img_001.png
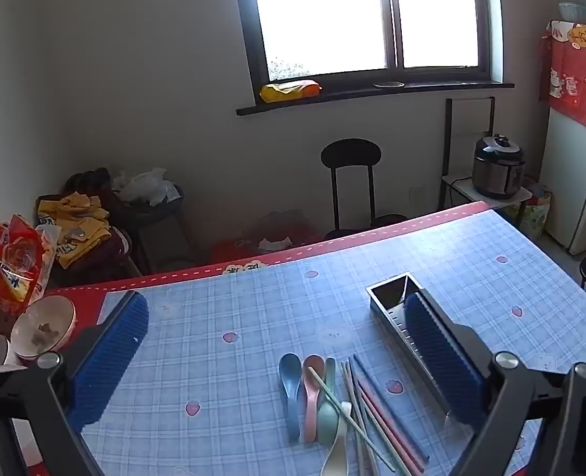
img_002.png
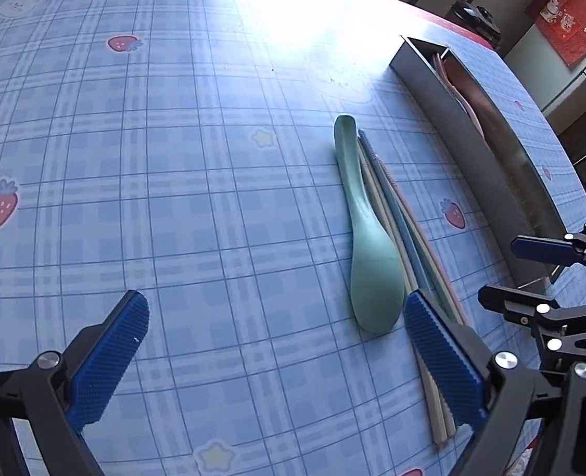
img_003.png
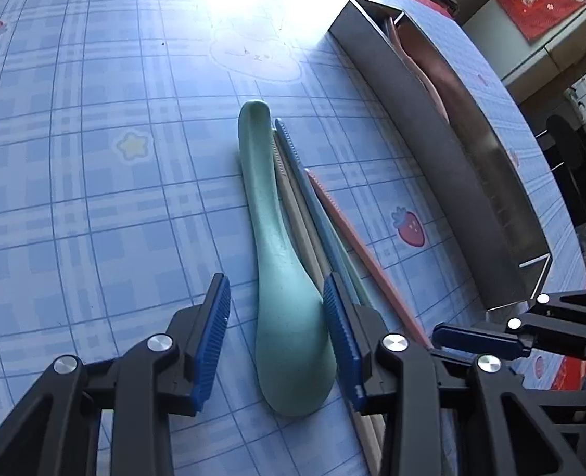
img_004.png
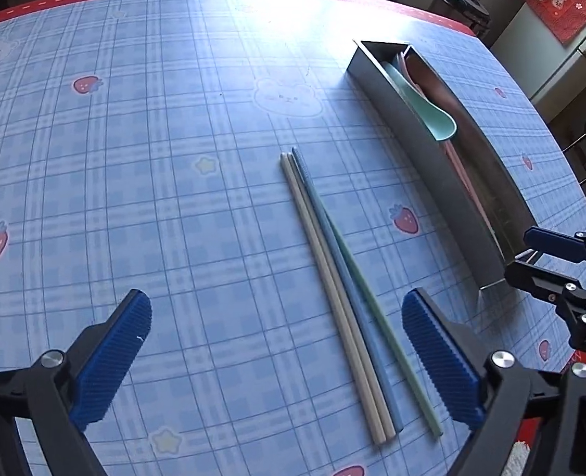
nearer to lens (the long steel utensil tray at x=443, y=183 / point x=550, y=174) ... long steel utensil tray at x=443, y=183
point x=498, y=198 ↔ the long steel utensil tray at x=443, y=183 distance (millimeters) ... 94
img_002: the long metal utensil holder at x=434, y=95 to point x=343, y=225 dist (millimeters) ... 181
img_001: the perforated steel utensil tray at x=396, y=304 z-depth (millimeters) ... 607
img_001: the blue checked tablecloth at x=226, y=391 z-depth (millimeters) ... 484
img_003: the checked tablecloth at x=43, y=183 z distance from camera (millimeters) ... 106
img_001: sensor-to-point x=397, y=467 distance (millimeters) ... 345
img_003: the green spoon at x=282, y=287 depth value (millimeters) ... 128
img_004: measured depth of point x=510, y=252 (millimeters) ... 291
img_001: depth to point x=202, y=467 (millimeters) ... 371
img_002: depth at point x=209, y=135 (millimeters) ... 193
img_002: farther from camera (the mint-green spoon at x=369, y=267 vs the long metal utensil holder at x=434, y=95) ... long metal utensil holder
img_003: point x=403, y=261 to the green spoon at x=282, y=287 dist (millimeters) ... 91
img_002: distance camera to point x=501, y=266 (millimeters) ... 246
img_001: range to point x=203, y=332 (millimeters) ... 593
